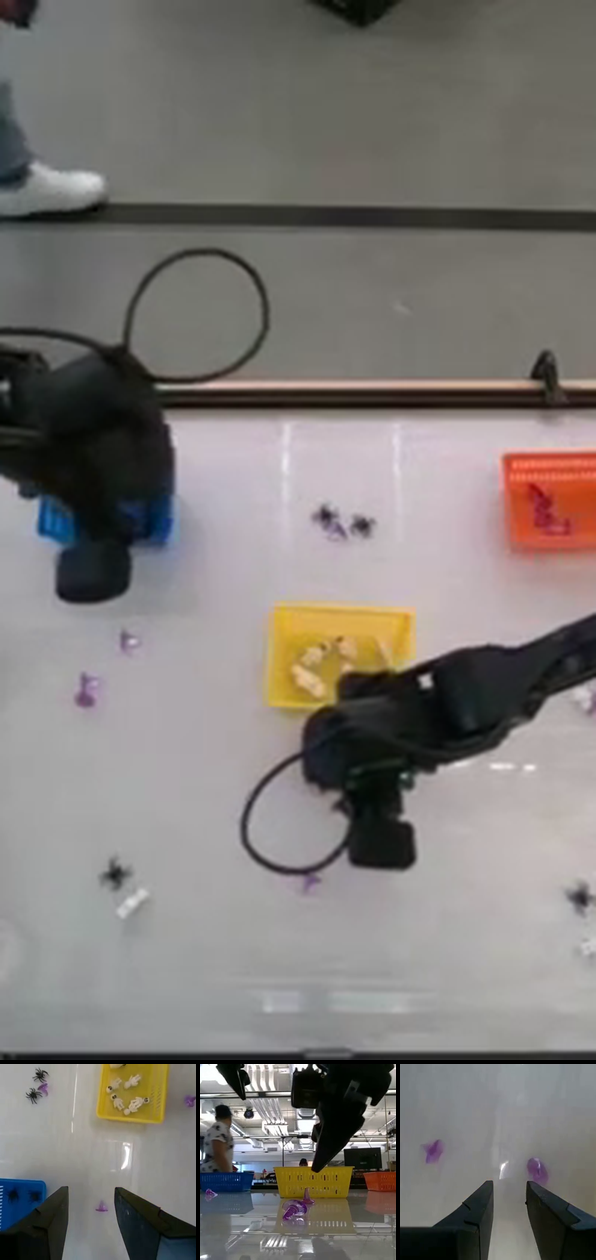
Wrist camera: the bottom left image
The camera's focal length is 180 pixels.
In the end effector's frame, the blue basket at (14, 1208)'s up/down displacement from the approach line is 15.5 centimeters down.
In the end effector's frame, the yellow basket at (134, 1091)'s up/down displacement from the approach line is 7.1 centimeters up.
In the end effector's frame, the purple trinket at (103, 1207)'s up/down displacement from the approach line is 14.7 centimeters down.
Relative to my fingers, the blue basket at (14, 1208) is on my left.
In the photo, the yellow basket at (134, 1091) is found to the right of the gripper.
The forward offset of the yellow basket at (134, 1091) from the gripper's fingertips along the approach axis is 28.1 centimeters.
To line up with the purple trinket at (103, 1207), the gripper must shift right.
